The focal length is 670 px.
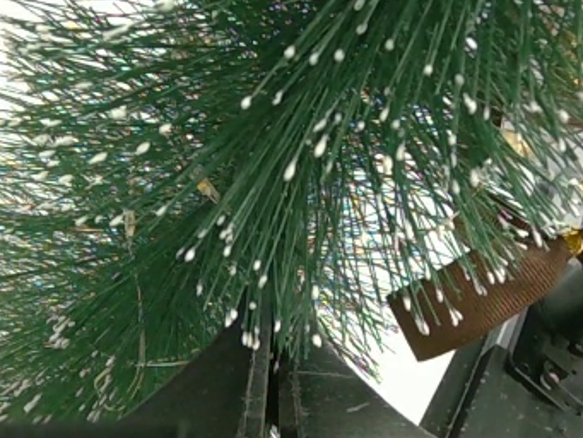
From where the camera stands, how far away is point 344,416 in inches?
3.14

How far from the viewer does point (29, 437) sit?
33mm

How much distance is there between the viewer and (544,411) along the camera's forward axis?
1.678ft

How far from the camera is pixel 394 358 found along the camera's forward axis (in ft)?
1.545

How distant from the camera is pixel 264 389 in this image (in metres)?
0.092

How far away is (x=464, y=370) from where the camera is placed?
502mm

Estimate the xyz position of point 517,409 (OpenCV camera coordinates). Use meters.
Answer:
(0.167, 0.142, 0.499)

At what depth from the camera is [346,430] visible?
0.246 feet

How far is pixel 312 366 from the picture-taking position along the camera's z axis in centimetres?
9.8

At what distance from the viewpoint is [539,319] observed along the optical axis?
1.896 feet
